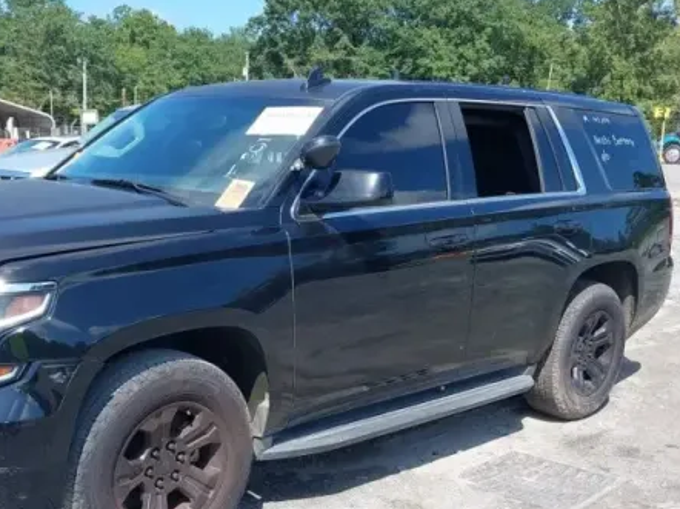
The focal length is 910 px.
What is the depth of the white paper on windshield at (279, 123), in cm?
425.4
